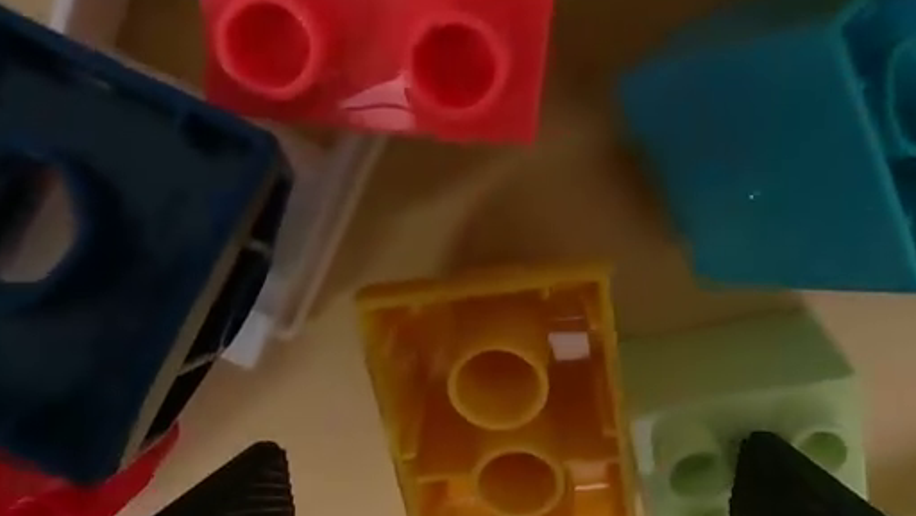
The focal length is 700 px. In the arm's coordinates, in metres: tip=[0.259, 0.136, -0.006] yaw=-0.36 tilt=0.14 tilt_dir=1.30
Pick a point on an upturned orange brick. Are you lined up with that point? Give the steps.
Upturned orange brick: pixel (517, 484)
Spot straight below the gripper: (514, 477)
Error right in the picture ≈ 0.000 m
Error up in the picture ≈ 0.004 m
Picture right, in the arm's axes = (cos(yaw), sin(yaw)) = (cos(-0.36), sin(-0.36)) = (0.936, -0.352)
Picture up, in the arm's axes = (-sin(yaw), cos(yaw)) = (0.352, 0.936)
Move = error right * picture right + error up * picture up = 0.000 * (0.936, -0.352) + 0.004 * (0.352, 0.936) = (0.001, 0.004) m
Goal = tip + move = (0.259, 0.136) + (0.001, 0.004) = (0.260, 0.140) m
Length of the move = sqrt(0.001^2 + 0.004^2) = 0.004 m
Lined up (within 0.02 m)? 0.004 < 0.02, so yes
